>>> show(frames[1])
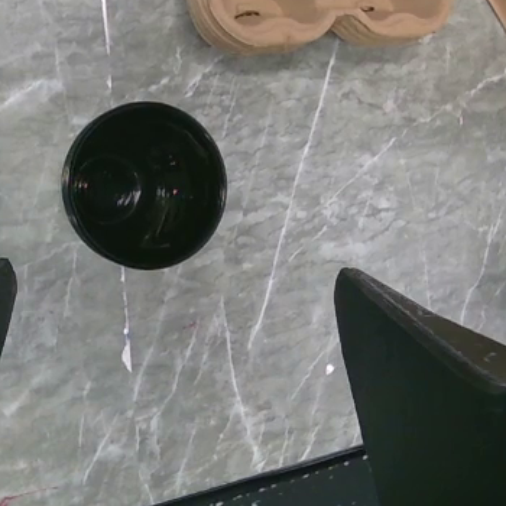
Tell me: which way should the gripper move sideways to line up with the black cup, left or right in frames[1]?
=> left
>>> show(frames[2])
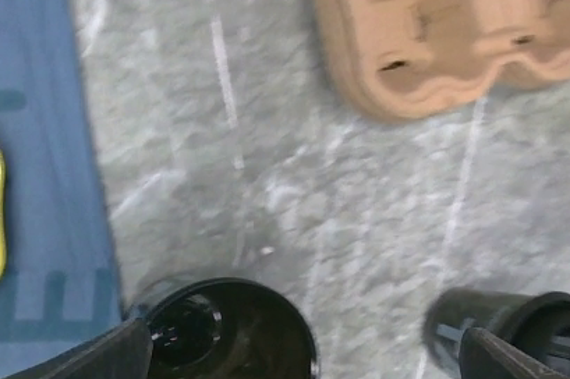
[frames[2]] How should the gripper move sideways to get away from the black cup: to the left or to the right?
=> left
